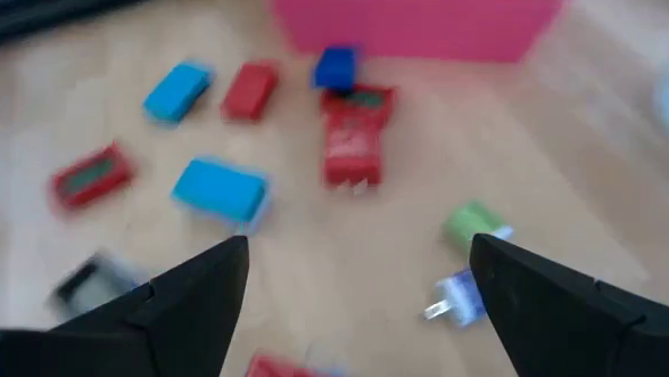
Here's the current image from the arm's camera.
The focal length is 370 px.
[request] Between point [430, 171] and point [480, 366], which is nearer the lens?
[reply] Point [480, 366]
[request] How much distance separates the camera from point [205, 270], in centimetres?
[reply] 7.9 centimetres
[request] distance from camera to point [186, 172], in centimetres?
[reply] 27.2 centimetres
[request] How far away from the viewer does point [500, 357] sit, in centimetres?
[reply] 22.7 centimetres
